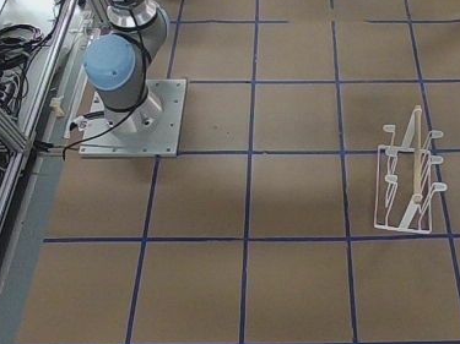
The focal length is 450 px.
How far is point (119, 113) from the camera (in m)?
1.137
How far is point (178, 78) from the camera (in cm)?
129.5
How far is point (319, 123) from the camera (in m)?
1.227
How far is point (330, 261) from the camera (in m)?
1.034
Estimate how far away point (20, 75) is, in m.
2.152
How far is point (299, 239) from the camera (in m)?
1.059
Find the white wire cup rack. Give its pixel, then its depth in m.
(404, 189), 1.118 m
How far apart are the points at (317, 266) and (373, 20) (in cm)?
81.9
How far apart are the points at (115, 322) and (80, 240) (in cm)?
22.1
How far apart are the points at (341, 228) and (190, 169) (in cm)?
41.0
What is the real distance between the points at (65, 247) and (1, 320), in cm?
100.6
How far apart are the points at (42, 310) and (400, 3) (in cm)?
131.3
